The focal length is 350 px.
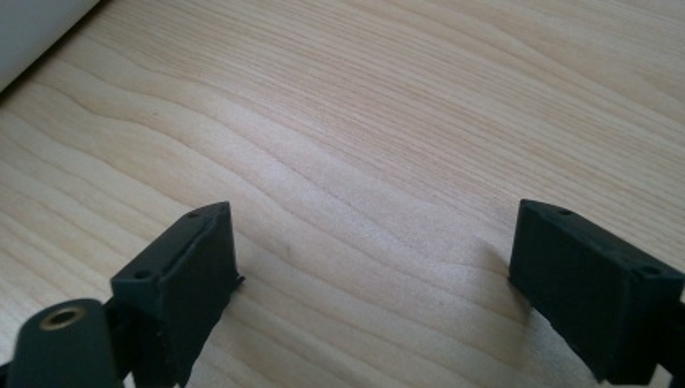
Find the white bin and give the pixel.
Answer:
[33, 26]

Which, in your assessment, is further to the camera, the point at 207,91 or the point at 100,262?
the point at 207,91

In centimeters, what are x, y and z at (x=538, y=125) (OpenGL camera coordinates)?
(7.8, 2.7, -13.9)

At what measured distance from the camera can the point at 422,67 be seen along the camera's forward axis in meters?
0.154

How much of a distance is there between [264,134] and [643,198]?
14.0 cm

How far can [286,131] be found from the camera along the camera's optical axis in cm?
13.7

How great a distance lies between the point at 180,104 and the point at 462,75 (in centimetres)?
11.9

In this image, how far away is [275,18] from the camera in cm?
16.9

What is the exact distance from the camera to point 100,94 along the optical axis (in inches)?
5.53

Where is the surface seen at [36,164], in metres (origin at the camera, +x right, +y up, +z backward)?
(-0.110, 0.011, -0.126)

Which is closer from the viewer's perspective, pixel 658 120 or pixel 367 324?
pixel 367 324

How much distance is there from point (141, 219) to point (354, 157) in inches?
3.01

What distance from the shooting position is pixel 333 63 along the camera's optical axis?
155 mm

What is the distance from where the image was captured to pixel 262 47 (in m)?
0.159

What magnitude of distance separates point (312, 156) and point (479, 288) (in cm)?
7.3

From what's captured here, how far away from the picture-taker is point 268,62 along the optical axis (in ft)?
0.508

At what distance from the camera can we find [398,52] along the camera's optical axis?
0.519 ft
